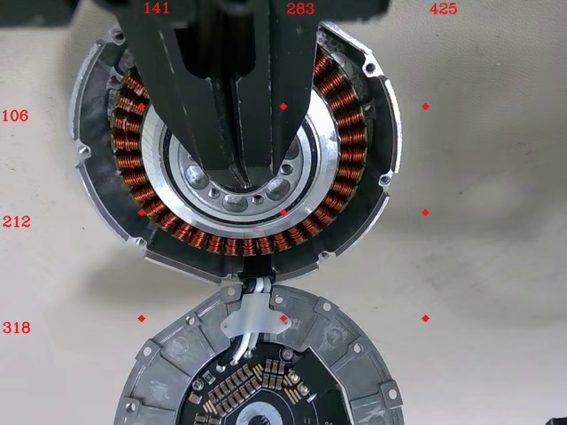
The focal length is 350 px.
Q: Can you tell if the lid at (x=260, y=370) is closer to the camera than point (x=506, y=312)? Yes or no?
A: Yes.
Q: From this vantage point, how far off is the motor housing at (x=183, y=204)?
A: Somewhere near 11.0 cm.
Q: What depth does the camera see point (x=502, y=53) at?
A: About 11.3 cm from the camera.
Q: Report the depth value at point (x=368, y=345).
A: The camera is 11.3 cm from point (x=368, y=345).
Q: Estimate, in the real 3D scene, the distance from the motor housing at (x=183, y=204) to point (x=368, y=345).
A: About 7.5 cm.
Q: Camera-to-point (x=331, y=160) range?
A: Approximately 10.8 cm.
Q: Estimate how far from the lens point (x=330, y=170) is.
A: Depth: 10.8 cm.
